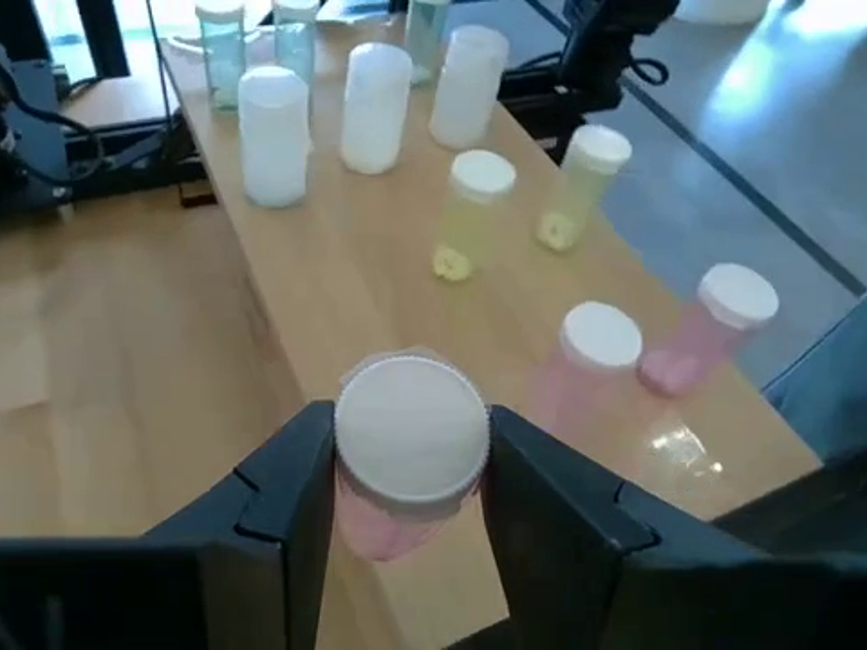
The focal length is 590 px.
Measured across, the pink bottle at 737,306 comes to 25 millimeters.
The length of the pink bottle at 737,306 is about 65 millimeters.
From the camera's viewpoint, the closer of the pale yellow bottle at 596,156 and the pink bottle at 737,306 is the pink bottle.
